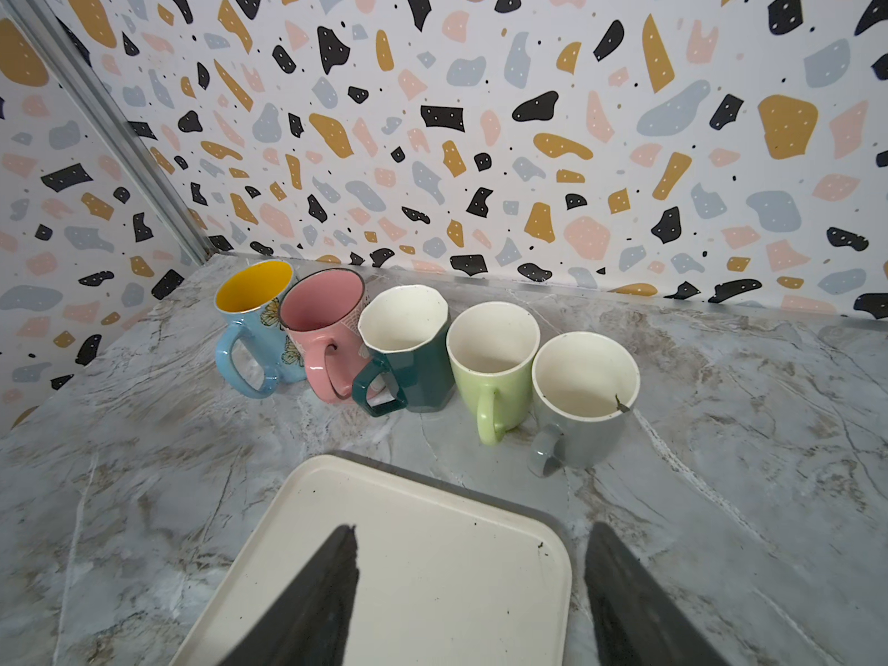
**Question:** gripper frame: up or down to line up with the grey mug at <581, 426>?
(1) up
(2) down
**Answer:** (2)

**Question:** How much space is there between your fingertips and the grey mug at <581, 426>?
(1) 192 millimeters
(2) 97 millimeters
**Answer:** (1)

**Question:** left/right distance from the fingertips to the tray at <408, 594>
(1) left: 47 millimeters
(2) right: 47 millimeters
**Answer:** (1)

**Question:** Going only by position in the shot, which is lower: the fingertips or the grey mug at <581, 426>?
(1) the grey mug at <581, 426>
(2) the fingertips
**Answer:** (2)

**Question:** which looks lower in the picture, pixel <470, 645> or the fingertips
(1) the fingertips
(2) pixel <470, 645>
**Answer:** (2)

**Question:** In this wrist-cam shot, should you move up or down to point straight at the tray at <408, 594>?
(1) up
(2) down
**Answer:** (2)

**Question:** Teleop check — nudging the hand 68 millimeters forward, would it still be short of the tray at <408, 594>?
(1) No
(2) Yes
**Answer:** (2)

